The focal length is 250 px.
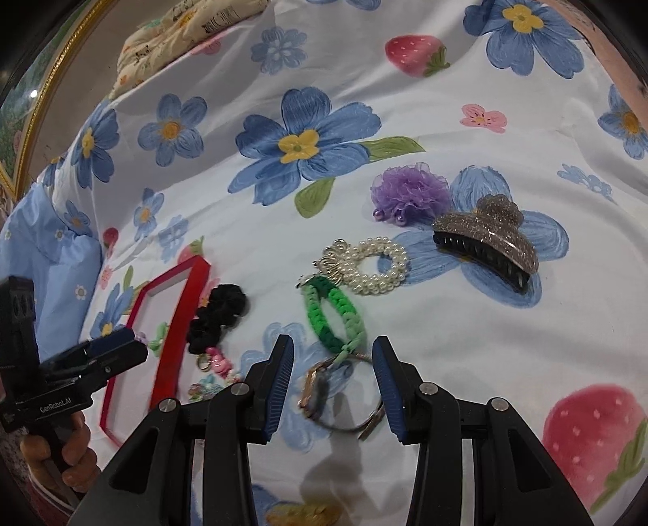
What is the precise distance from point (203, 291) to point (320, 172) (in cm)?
23.1

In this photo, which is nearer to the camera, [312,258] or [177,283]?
[312,258]

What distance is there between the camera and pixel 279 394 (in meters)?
0.086

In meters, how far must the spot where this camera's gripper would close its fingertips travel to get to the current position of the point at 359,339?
0.044

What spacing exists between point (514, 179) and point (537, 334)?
17.4 cm

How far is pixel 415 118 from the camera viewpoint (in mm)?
314

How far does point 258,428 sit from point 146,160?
61.3 cm

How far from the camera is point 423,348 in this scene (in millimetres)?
157

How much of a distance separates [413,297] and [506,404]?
0.120 metres

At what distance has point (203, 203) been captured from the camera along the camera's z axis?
1.388 ft

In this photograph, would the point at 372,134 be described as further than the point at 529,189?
Yes

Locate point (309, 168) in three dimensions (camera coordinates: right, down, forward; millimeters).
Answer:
(-29, -162, 347)

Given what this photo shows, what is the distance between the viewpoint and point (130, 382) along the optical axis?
278 mm

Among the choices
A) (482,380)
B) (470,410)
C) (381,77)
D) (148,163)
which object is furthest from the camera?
(148,163)

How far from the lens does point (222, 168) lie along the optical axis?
1.440 feet

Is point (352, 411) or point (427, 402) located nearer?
point (427, 402)

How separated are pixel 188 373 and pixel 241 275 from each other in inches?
5.24

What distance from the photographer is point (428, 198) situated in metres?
0.207

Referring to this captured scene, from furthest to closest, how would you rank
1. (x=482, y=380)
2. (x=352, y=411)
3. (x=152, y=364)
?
(x=152, y=364), (x=352, y=411), (x=482, y=380)

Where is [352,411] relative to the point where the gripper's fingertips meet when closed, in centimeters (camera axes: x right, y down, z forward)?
(1.5, 5.5, 2.4)

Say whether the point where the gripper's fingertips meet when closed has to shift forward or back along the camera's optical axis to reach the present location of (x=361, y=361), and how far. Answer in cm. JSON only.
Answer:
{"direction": "forward", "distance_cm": 4.3}

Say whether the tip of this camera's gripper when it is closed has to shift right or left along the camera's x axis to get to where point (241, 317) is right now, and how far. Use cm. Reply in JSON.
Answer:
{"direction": "left", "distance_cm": 9.1}

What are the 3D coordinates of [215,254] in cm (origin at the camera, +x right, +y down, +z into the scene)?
(-16.3, -3.3, 33.1)

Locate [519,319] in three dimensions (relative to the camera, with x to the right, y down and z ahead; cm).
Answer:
(13.1, 2.9, 13.3)

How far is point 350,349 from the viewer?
165 millimetres

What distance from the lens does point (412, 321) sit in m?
0.170

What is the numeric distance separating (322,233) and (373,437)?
201mm
